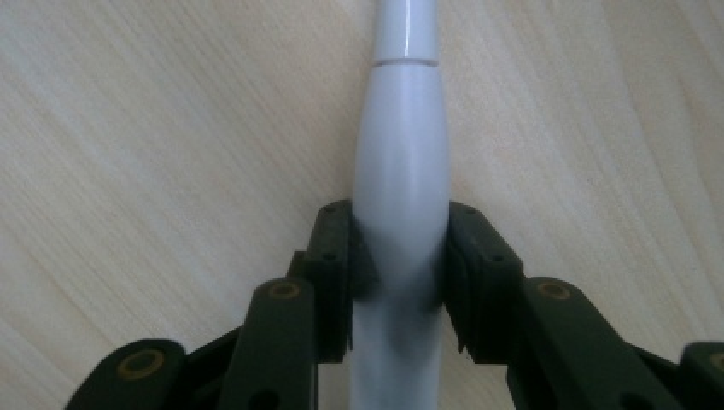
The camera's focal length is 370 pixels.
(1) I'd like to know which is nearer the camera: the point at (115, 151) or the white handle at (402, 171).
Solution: white handle at (402, 171)
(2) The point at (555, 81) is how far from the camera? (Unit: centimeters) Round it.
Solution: 11
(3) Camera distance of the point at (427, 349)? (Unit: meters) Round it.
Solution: 0.09
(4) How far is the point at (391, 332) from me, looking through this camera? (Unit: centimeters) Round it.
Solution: 8
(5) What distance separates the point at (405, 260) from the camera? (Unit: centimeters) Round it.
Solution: 8
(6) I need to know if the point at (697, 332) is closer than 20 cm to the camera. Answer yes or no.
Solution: Yes.
